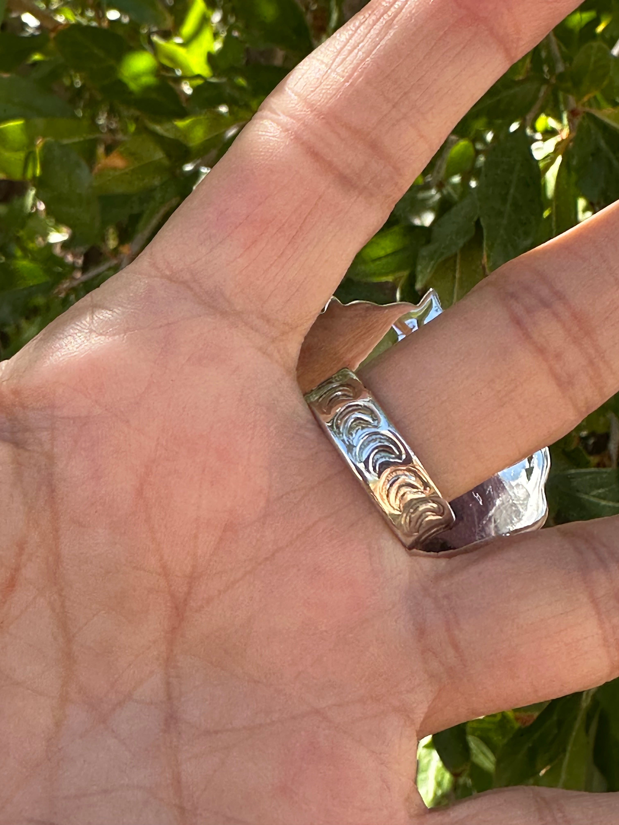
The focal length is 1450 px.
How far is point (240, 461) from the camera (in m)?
0.162
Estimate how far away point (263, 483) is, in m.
0.162
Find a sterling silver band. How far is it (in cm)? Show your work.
Position in the image: (380, 459)
Opposite edges: (327, 379), (434, 535)
Size in the image = sqrt((434 - 327)**2 + (535 - 379)**2) = 189 px
Actual size ~ 2.1 cm
Distance = focal length * actual size / size in the image = 1450 * 2.1 / 189 = 16.1 cm
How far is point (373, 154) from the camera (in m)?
0.161
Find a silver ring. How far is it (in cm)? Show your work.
Position in the image: (471, 507)
Opposite edges: (325, 307), (503, 534)
Size in the image = sqrt((503 - 325)**2 + (534 - 307)**2) = 288 px
Actual size ~ 3.5 cm
Distance = focal length * actual size / size in the image = 1450 * 3.5 / 288 = 17.6 cm
